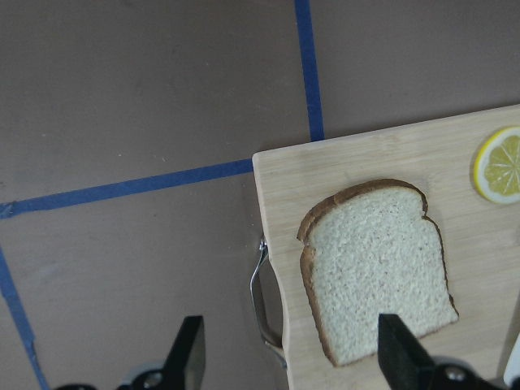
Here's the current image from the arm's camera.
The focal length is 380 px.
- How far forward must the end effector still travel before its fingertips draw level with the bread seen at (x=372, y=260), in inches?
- 4.5 in along the approach axis.
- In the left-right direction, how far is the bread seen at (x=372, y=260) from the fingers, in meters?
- Probably 0.068 m to the right.
